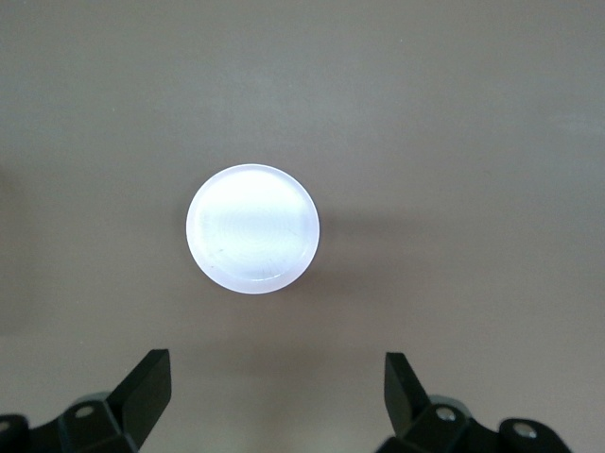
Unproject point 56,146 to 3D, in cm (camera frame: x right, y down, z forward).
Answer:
(-34.0, -11.2, 49.6)

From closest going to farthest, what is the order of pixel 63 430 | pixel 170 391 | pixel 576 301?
1. pixel 63 430
2. pixel 170 391
3. pixel 576 301

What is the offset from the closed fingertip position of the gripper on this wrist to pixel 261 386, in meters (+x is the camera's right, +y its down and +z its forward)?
(-0.057, 0.189, 0.407)

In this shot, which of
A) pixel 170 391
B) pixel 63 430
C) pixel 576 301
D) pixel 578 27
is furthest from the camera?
pixel 576 301

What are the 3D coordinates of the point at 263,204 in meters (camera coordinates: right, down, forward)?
(-0.059, -0.034, 0.519)

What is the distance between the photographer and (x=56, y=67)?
477mm

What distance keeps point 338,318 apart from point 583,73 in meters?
0.49

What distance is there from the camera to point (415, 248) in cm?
53.9

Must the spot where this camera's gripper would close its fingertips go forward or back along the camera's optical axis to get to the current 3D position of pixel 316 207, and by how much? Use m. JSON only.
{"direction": "forward", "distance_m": 0.360}

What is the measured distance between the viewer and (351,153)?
0.51m

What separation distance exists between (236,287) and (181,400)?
0.21 meters

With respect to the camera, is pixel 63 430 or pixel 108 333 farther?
pixel 108 333

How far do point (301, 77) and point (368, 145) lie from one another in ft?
0.42

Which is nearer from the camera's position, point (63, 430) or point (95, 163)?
point (63, 430)

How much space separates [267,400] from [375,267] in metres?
0.27

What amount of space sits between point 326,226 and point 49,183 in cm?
39.2

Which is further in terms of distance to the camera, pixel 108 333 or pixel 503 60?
pixel 108 333

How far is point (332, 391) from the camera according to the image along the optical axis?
1.890 ft

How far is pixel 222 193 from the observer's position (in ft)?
1.69

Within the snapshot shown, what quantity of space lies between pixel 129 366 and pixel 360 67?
1.821ft

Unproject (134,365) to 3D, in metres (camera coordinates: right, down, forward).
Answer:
(-0.262, 0.212, 0.559)

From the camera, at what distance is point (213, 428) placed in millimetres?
582

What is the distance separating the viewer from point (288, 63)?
0.49 m

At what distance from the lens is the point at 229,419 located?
57.9 cm

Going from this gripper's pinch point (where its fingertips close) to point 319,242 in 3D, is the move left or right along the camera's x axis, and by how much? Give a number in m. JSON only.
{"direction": "right", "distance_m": 0.033}

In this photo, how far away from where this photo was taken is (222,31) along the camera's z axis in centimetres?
47.6

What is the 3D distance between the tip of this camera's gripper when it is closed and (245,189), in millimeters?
375
